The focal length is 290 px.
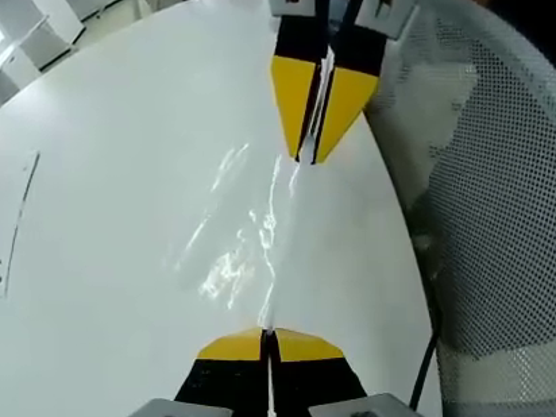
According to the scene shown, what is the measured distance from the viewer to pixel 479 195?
7.87 inches

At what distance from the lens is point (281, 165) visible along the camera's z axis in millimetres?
296

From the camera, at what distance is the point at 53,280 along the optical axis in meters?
0.286

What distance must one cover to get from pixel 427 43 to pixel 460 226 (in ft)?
0.584

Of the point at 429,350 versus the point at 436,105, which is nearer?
the point at 429,350

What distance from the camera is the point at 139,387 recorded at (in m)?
0.216

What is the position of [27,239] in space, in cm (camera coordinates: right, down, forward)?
(-40.2, 5.7, 32.7)

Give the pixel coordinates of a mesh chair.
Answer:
[526, 250]

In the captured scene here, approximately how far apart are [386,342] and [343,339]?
0.037 metres

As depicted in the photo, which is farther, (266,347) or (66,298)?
(66,298)

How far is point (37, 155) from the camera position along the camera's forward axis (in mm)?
420

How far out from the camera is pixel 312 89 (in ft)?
0.417

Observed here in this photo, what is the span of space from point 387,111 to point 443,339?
0.244m

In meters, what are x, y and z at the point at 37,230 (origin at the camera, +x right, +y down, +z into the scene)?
(-0.378, 0.040, 0.331)

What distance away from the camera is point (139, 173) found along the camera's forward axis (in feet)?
1.087

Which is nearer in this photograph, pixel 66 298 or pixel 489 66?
pixel 489 66

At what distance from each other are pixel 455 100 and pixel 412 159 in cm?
7.9

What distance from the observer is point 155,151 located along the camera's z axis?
0.342m
